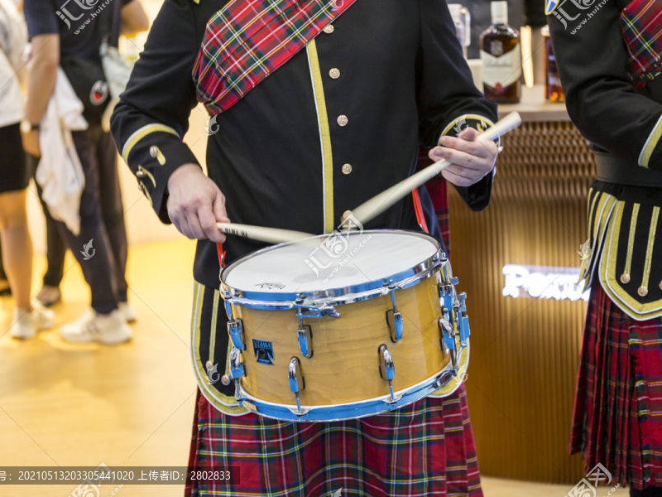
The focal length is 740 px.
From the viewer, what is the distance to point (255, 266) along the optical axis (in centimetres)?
117

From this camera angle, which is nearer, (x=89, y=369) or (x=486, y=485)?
(x=486, y=485)

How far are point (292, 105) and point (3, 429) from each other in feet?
7.27

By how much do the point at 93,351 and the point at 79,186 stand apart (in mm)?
812

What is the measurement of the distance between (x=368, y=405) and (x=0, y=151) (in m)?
3.00

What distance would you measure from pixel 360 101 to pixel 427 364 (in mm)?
454

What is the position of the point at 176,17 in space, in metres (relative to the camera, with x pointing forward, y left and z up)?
(1.27, 0.26, 0.40)

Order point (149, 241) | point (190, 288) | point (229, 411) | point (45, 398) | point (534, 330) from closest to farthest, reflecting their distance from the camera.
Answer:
point (229, 411), point (534, 330), point (45, 398), point (190, 288), point (149, 241)

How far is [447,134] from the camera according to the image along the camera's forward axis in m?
1.28

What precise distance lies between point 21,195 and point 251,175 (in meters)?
2.74

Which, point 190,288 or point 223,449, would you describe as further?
point 190,288

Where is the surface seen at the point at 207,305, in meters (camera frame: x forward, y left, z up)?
(1.30, 0.22, -0.10)

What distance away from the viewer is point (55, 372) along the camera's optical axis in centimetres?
340

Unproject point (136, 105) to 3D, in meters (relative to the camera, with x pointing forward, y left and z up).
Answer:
(1.31, 0.34, 0.25)

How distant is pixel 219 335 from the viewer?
1.30m

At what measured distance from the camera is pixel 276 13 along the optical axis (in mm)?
1247

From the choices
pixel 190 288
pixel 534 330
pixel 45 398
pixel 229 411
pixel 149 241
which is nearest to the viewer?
pixel 229 411

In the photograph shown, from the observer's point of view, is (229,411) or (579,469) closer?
(229,411)

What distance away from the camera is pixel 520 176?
6.65ft

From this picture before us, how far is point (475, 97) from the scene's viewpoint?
4.35ft

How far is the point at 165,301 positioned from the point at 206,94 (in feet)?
10.5

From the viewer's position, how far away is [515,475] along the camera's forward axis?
220 cm

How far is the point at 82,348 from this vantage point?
369 cm
